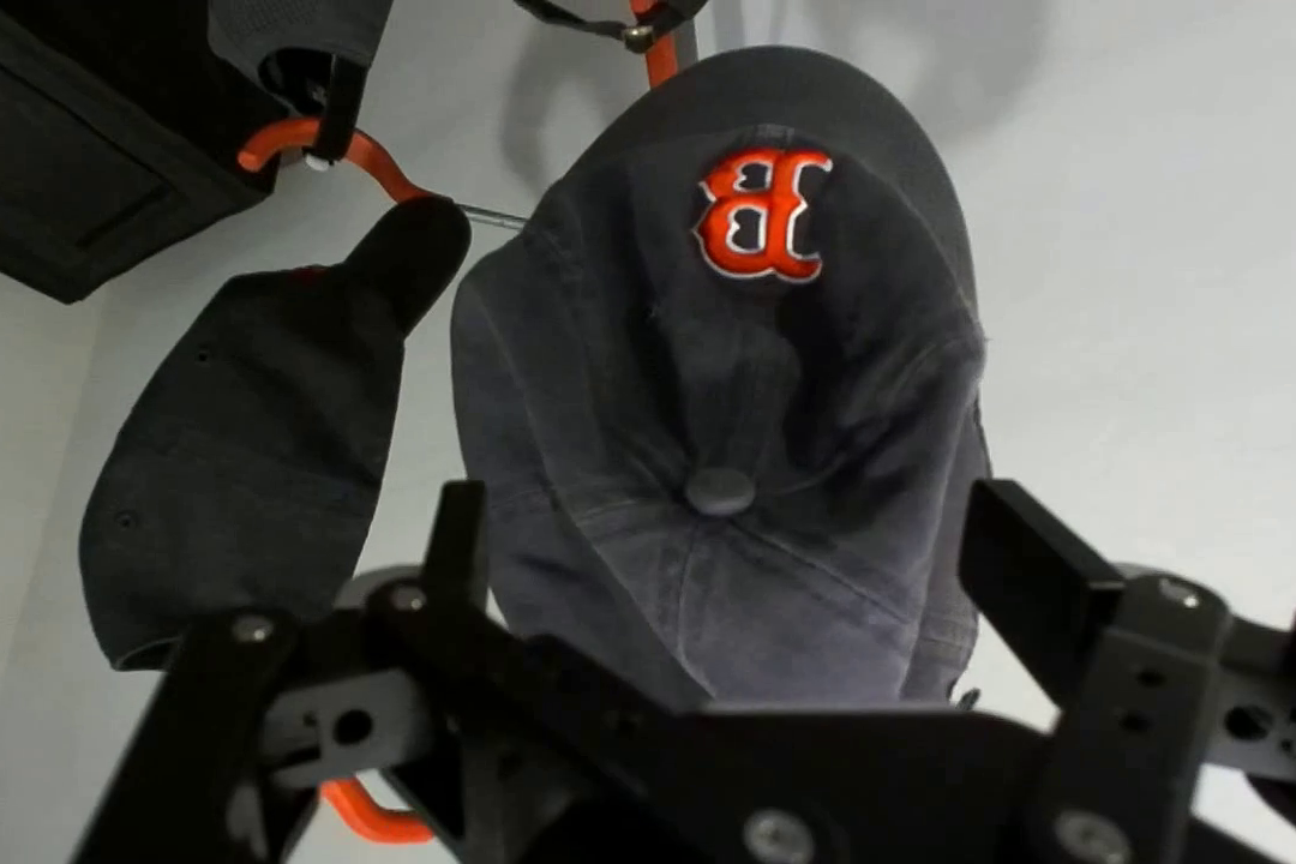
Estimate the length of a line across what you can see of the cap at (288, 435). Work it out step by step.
Physical span ≈ 9.7 cm
Endpoints: (148, 386), (383, 469)
Span in pixels = √((383 - 148)² + (469 - 386)²) = 249 px
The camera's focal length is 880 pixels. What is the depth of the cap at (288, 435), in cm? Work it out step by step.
Distance = focal length · physical span / span in pixels = 880 · 9.7 / 249 = 34.3 cm
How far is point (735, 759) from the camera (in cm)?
7.7
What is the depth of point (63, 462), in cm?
147.5
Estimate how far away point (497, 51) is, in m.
1.149
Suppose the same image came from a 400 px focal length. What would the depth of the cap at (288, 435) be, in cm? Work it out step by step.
Distance = focal length · physical span / span in pixels = 400 · 9.7 / 249 = 15.6 cm
